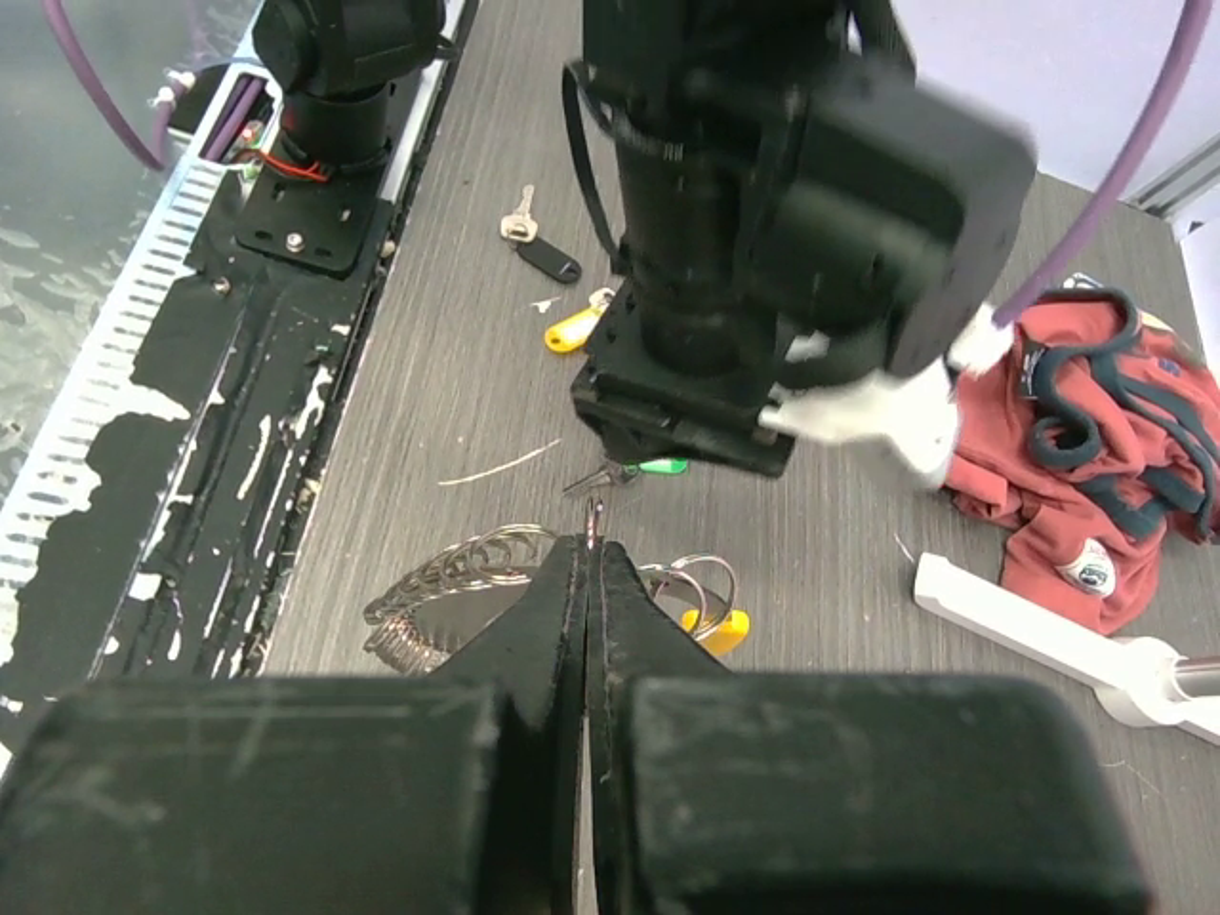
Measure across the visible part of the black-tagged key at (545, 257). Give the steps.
True size ≈ 4.2 cm
Edges: (525, 244), (578, 278)
Apparent size = √((578 − 525)² + (278 − 244)²) = 63 px
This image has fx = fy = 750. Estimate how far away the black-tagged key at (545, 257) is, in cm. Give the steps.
Depth = focal length × true size / apparent size = 750 × 4.2 / 63 = 50.0 cm
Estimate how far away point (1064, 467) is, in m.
0.501
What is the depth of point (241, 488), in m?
0.395
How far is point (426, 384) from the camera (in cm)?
44.9
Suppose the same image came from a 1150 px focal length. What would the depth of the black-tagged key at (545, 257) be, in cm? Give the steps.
Depth = focal length × true size / apparent size = 1150 × 4.2 / 63 = 76.7 cm
